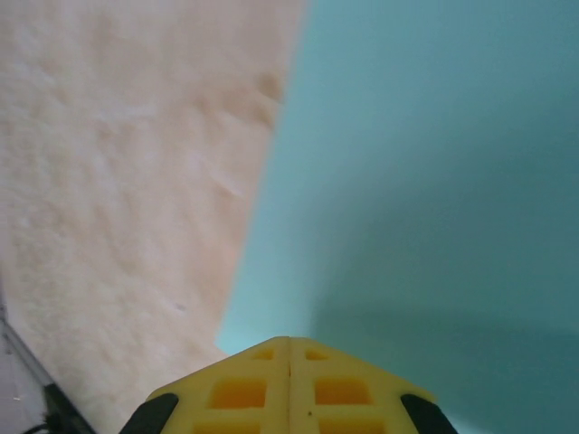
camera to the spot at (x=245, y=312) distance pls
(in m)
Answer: 0.148 m
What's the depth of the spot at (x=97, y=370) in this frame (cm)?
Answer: 27.8 cm
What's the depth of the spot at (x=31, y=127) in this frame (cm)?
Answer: 27.9 cm
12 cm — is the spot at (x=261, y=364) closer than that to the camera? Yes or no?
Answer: yes
